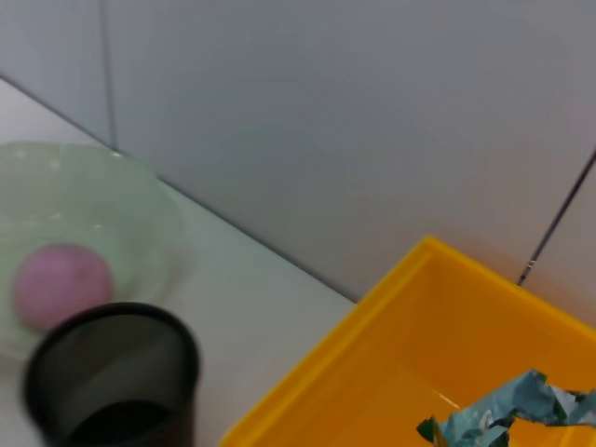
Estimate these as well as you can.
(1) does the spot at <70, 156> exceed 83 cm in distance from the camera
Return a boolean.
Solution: false
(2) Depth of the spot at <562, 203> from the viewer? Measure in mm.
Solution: 322 mm
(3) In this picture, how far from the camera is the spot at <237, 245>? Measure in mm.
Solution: 496 mm
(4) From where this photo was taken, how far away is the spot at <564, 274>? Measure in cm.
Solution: 34.1 cm
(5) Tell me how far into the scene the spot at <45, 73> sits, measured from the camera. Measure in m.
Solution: 0.583 m
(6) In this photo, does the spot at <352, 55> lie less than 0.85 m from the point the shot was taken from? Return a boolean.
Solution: true
